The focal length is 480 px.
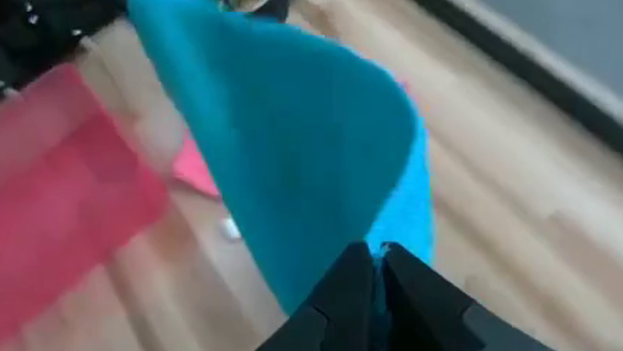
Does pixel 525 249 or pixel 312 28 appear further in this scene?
pixel 312 28

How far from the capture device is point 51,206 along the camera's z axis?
49.7 cm

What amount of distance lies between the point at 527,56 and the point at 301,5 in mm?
255

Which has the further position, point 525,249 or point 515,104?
point 515,104

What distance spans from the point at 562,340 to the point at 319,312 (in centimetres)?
32.7

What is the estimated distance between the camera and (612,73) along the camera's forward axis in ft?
4.220

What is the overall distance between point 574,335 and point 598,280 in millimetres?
47

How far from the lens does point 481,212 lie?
38.6 cm

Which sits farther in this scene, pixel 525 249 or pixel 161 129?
pixel 161 129

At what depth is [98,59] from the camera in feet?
1.936

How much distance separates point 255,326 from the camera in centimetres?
38.9

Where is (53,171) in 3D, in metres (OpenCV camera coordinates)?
(-0.276, -0.004, 0.518)

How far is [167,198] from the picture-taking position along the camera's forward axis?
461mm

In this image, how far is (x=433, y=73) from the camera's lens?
1.520 ft

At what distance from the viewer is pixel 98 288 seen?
0.441m

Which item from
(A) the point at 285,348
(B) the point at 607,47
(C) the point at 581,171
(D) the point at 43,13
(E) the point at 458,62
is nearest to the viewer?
(A) the point at 285,348

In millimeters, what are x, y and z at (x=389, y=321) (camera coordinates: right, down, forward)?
(15, 27, 87)

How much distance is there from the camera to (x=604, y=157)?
0.382 m

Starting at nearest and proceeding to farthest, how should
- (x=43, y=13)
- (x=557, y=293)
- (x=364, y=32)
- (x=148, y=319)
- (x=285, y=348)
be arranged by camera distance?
1. (x=285, y=348)
2. (x=557, y=293)
3. (x=148, y=319)
4. (x=364, y=32)
5. (x=43, y=13)

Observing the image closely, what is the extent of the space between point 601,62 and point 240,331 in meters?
1.356

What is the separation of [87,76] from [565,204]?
0.535 meters

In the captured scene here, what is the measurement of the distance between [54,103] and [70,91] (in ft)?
0.068

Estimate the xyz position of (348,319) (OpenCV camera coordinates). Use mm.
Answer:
(5, 21, 68)
